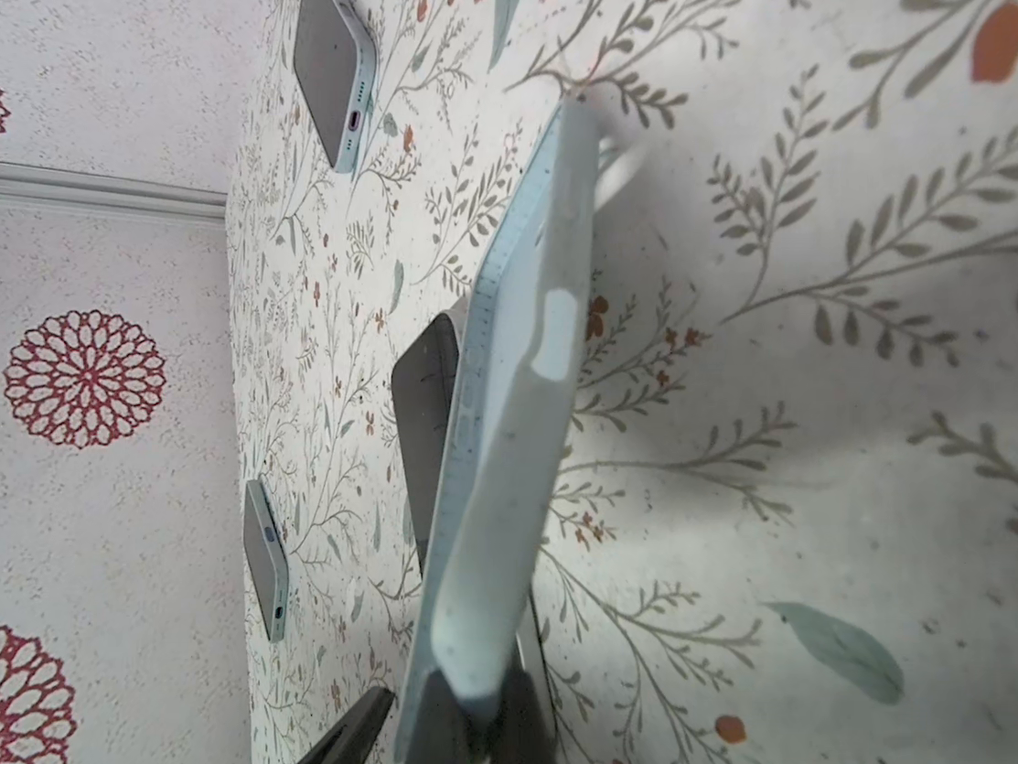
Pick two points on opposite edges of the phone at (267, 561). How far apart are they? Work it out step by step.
Physical size ≈ 14.4 cm
Opposite edges: (247, 483), (284, 627)
Apparent size = √((284 - 247)² + (627 - 483)²) = 149 px
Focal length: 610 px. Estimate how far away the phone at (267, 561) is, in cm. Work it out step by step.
Depth = focal length · physical size / apparent size = 610 · 14.4 / 149 = 59.0 cm
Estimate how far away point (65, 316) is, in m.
0.779
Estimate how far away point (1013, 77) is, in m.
0.093
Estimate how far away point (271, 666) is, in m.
0.574
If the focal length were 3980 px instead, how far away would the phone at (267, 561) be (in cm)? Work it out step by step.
Depth = focal length · physical size / apparent size = 3980 · 14.4 / 149 = 384.6 cm
